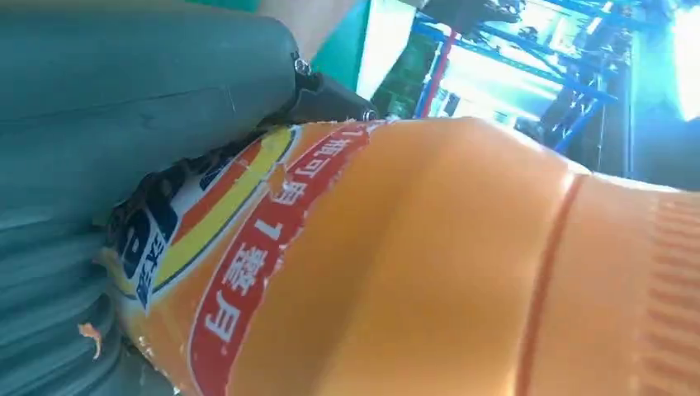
Distance of the spot at <364, 87> from the lens, in metres?
Answer:
1.184 meters.
